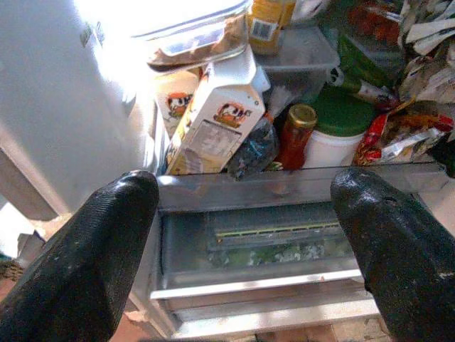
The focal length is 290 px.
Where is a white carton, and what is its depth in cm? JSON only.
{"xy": [225, 110], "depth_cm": 32.2}
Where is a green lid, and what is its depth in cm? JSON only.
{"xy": [345, 115], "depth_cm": 39.0}
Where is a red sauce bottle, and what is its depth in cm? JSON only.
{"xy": [302, 117], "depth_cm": 36.2}
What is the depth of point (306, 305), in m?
0.636
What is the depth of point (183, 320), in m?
0.612
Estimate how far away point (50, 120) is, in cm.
18.2
